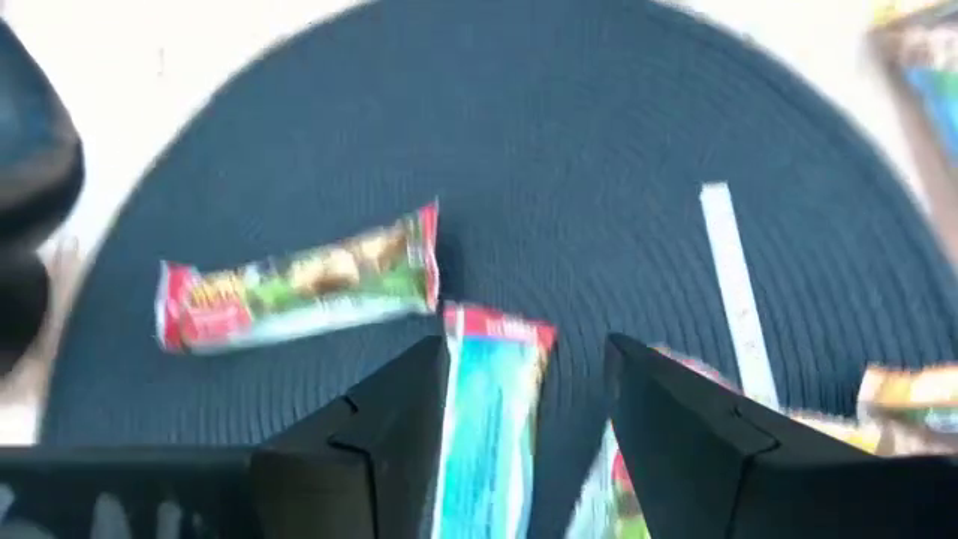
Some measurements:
Checking the thin white strip at x=734, y=285 against the bright blue bar at x=482, y=412, the one nearer my gripper is the bright blue bar.
The red-green bar at x=301, y=285 lies at roughly 7.6 inches from the camera.
The left/right gap between the gripper fingers and the red-green bar at x=301, y=285 measures 3.2 inches to the left.
